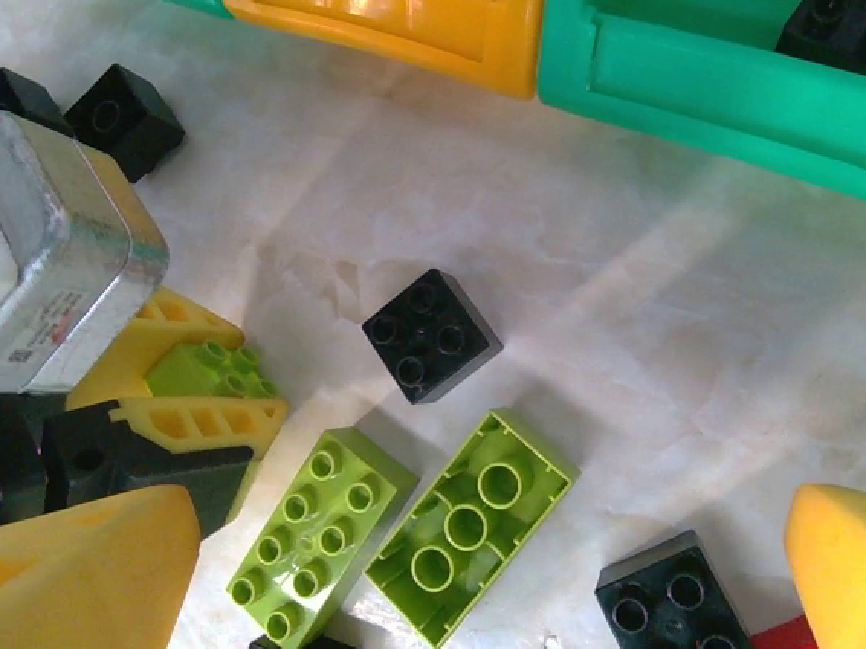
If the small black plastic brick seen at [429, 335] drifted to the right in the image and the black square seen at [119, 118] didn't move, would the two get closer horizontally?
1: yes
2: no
2

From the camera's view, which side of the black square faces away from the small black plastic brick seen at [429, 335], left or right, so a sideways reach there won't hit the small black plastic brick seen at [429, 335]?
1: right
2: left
2

